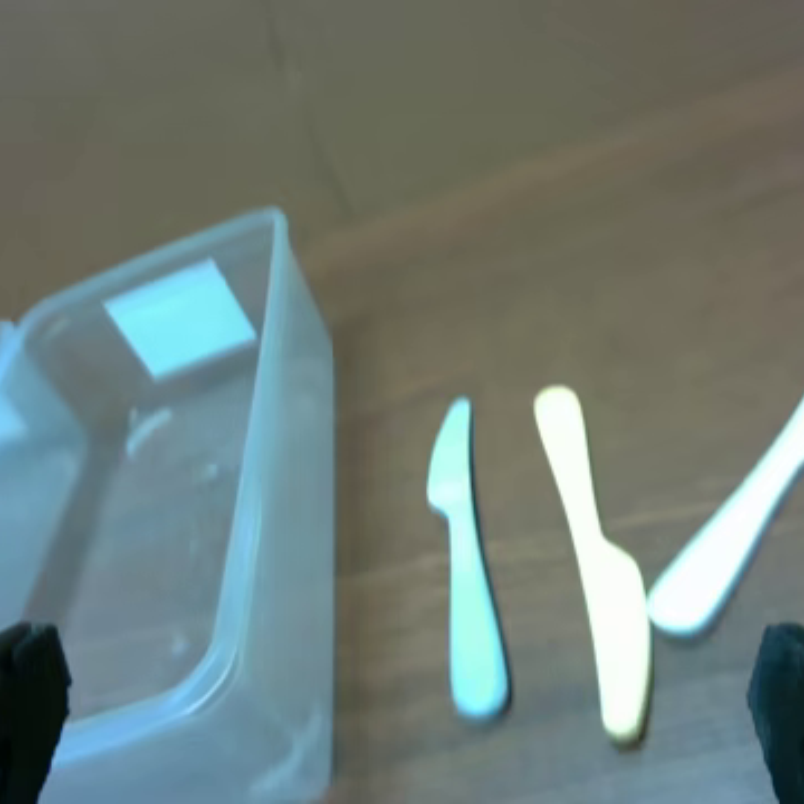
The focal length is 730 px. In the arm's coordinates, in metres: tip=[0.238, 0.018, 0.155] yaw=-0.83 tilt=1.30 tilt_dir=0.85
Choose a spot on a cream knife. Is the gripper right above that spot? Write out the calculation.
Cream knife: pixel (615, 599)
Spot straight below the gripper: below the image
Gap right in the image ≈ 0.023 m
Gap up in the image ≈ 0.112 m
Image right, in the arm's axes = (cos(yaw), sin(yaw)) = (cos(-0.83), sin(-0.83)) = (0.675, -0.738)
Image up, in the arm's axes = (-sin(yaw), cos(yaw)) = (0.738, 0.675)
Move = gap right · image right + gap up · image up = 0.023 · (0.675, -0.738) + 0.112 · (0.738, 0.675) = (0.098, 0.059) m
Target = tip + move = (0.238, 0.018) + (0.098, 0.059) = (0.336, 0.077) m
Distance to move = √(0.098² + 0.059²) = 0.114 m
Lined up (within 0.02 m)? 0.114 ≥ 0.02, so no
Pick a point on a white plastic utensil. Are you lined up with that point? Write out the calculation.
White plastic utensil: pixel (695, 584)
Spot straight below the gripper: below the image
Gap right in the image ≈ 0.053 m
Gap up in the image ≈ 0.111 m
Image right, in the arm's axes = (cos(yaw), sin(yaw)) = (cos(-0.83), sin(-0.83)) = (0.675, -0.738)
Image up, in the arm's axes = (-sin(yaw), cos(yaw)) = (0.738, 0.675)
Move = gap right · image right + gap up · image up = 0.053 · (0.675, -0.738) + 0.111 · (0.738, 0.675) = (0.118, 0.036) m
Target = tip + move = (0.238, 0.018) + (0.118, 0.036) = (0.356, 0.054) m
Distance to move = √(0.118² + 0.036²) = 0.123 m
Lined up (within 0.02 m)? 0.123 ≥ 0.02, so no
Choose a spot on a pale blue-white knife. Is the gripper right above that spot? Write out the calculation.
Pale blue-white knife: pixel (476, 639)
Spot straight below the gripper: below the image
Gap right in the image ≈ -0.034 m
Gap up in the image ≈ 0.107 m
Image right, in the arm's axes = (cos(yaw), sin(yaw)) = (cos(-0.83), sin(-0.83)) = (0.675, -0.738)
Image up, in the arm's axes = (-sin(yaw), cos(yaw)) = (0.738, 0.675)
Move = gap right · image right + gap up · image up = -0.034 · (0.675, -0.738) + 0.107 · (0.738, 0.675) = (0.056, 0.097) m
Target = tip + move = (0.238, 0.018) + (0.056, 0.097) = (0.294, 0.115) m
Distance to move = √(0.056² + 0.097²) = 0.112 m
Lined up (within 0.02 m)? 0.112 ≥ 0.02, so no
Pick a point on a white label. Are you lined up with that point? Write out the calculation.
White label: pixel (177, 316)
Spot straight below the gripper: below the image
Gap right in the image ≈ -0.201 m
Gap up in the image ≈ 0.343 m
Image right, in the arm's axes = (cos(yaw), sin(yaw)) = (cos(-0.83), sin(-0.83)) = (0.675, -0.738)
Image up, in the arm's axes = (-sin(yaw), cos(yaw)) = (0.738, 0.675)
Move = gap right · image right + gap up · image up = -0.201 · (0.675, -0.738) + 0.343 · (0.738, 0.675) = (0.117, 0.380) m
Target = tip + move = (0.238, 0.018) + (0.117, 0.380) = (0.355, 0.398) m
Distance to move = √(0.117² + 0.380²) = 0.398 m
Lined up (within 0.02 m)? 0.398 ≥ 0.02, so no
